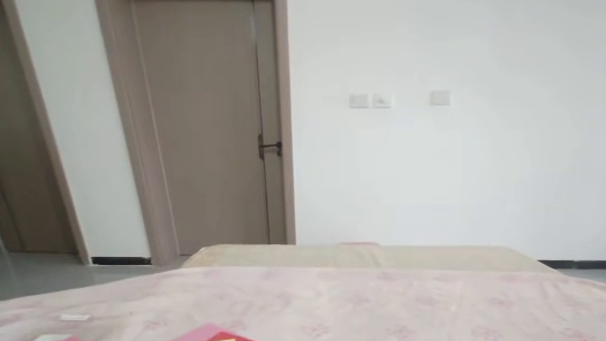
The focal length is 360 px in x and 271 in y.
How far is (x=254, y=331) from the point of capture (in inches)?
21.86

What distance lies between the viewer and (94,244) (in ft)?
7.262

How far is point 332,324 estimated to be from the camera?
576 mm

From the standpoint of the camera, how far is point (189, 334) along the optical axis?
55.2 centimetres

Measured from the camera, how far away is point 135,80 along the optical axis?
213.8 cm

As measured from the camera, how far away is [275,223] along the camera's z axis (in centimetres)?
234.7

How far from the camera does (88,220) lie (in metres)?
2.182

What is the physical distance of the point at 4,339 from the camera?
0.555 meters

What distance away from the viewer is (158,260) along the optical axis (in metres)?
2.160
